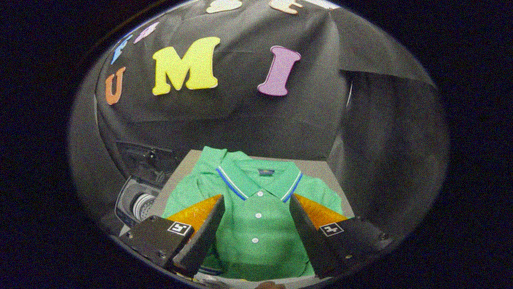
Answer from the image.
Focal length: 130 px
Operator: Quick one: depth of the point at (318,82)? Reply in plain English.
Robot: Roughly 0.481 m from the viewpoint.
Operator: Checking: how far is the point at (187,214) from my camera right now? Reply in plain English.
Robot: Approximately 0.084 m.
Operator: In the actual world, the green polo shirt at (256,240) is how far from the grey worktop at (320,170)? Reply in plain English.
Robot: Just about 0.226 m.
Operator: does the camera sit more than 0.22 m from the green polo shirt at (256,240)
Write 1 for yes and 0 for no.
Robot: 0
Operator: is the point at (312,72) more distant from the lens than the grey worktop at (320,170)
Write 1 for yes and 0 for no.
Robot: 1
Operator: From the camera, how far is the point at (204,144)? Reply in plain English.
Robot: 0.648 m, roughly.
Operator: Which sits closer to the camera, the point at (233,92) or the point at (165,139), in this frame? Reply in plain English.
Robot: It's the point at (233,92).
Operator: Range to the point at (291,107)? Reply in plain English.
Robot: Around 0.566 m.
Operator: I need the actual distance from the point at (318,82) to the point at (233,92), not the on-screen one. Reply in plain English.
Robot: That's roughly 0.395 m.
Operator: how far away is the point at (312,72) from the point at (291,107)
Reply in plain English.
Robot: 0.230 m or so.
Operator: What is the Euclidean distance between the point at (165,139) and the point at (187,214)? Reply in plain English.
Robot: approx 0.734 m
